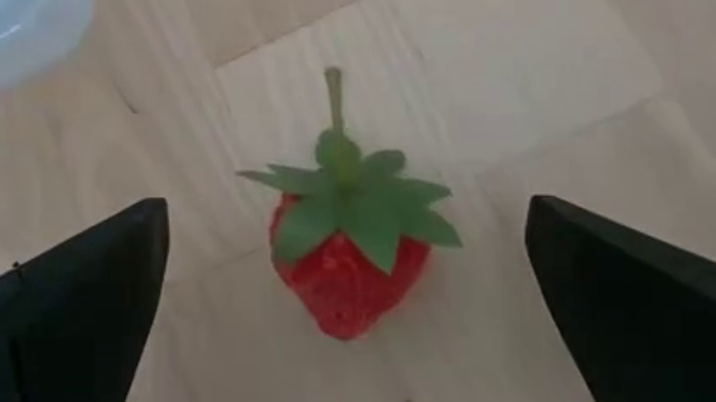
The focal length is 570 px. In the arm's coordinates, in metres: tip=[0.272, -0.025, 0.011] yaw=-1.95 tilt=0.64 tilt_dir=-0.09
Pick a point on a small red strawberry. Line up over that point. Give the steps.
Small red strawberry: at (357, 226)
Going straight down, the gripper lands at: (347, 218)
Error right in the image ~ 0.002 m
Error up in the image ~ -0.002 m
Image right, in the arm's axes = (cos(yaw), sin(yaw)) = (cos(-1.95), sin(-1.95)) = (-0.370, -0.929)
Image up, in the arm's axes = (-sin(yaw), cos(yaw)) = (0.929, -0.370)
Move = error right * image right + error up * image up = 0.002 * (-0.370, -0.929) + (-0.002) * (0.929, -0.370) = (-0.003, -0.001) m
Goal = tip + move = (0.272, -0.025) + (-0.003, -0.001) = (0.269, -0.026) m
Distance to move = sqrt((-0.003)**2 + (-0.001)**2) = 0.003 m
Lined up before the move (within 0.02 m)? 0.003 < 0.02, so yes
